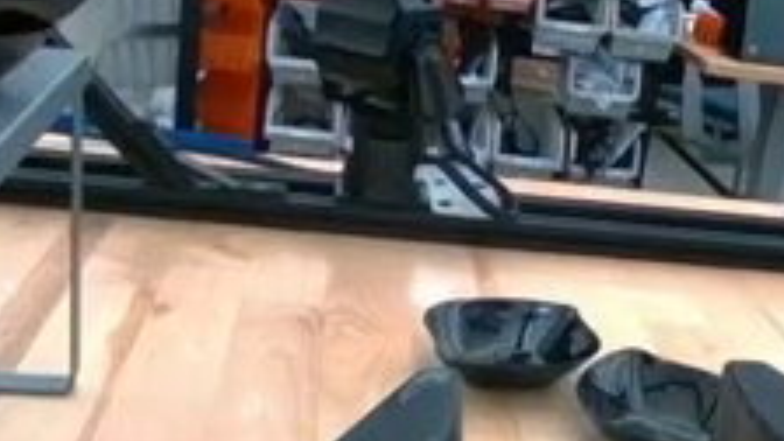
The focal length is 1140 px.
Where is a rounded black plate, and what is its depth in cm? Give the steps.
Location: (516, 344)
Endpoints: (435, 343), (596, 343)
Size in the image = 596 - 435 = 161 px
Actual size: about 8.3 cm
Depth = focal length * actual size / size in the image = 1140 * 8.3 / 161 = 58.8 cm
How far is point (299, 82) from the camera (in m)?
2.38
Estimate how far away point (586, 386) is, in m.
0.53
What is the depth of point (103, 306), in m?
0.61
